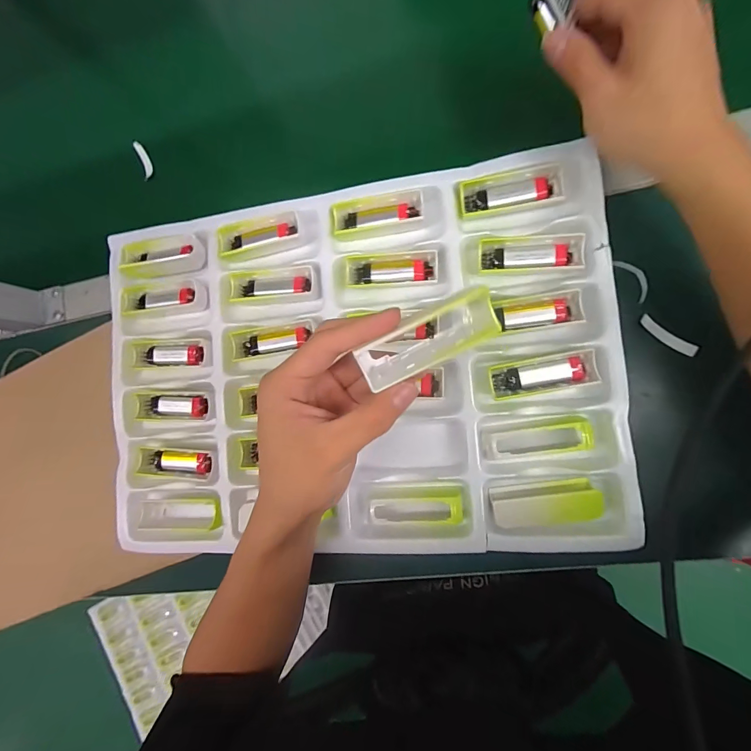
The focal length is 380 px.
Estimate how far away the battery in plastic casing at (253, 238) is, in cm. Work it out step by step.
Endpoints: (218, 244), (298, 227)
Real span ~ 7.8 cm
Span in the image = sqrt((298 - 218)**2 + (244 - 227)**2) = 82 px
Depth = focal length * real span / span in the image = 380 * 7.8 / 82 = 36.1 cm
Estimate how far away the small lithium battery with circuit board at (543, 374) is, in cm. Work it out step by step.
Endpoints: (490, 384), (594, 365)
Real span ~ 8.5 cm
Span in the image = sqrt((594 - 490)**2 + (384 - 365)**2) = 106 px
Depth = focal length * real span / span in the image = 380 * 8.5 / 106 = 30.5 cm
